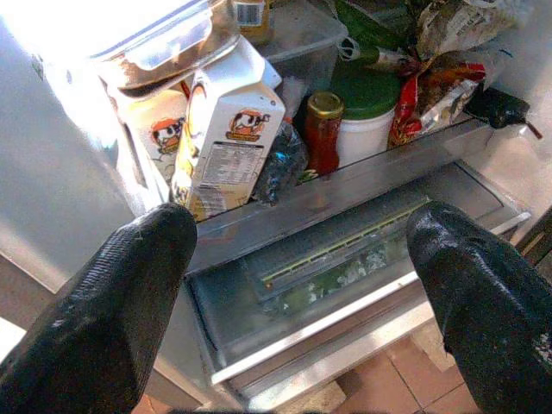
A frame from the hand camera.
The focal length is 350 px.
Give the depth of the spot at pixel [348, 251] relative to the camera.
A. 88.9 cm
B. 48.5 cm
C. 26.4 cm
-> B.
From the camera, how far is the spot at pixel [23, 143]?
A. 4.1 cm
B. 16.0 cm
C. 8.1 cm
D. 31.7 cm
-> B.
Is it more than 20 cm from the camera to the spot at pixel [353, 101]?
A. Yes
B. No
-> A.
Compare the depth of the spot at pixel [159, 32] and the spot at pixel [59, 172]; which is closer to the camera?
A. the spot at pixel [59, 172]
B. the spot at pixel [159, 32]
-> A.
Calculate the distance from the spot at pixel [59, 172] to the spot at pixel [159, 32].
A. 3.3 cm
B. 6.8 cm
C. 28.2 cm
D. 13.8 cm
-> D.
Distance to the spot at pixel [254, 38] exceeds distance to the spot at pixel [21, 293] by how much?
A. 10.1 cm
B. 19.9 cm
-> B.
